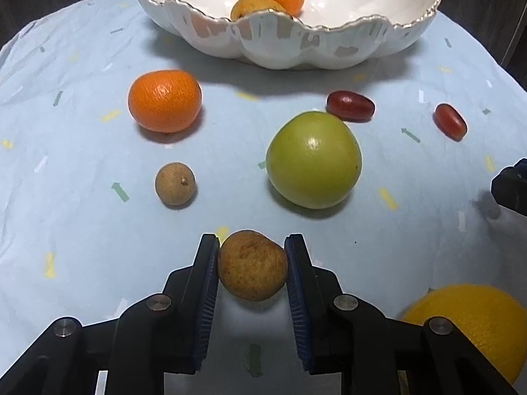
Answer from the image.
A string stretched from the rough brown fruit at (x=252, y=264) to the small brown longan at (x=176, y=185) would measure 7 centimetres.
Measured from the camera, the yellow lemon at (x=482, y=327) is 8 centimetres away.
Of the scalloped white bowl at (x=359, y=40) and the rough brown fruit at (x=252, y=264), the one in front from the camera's view is the rough brown fruit.
Width-wise, the green apple at (x=313, y=160) comes in at 4 centimetres.
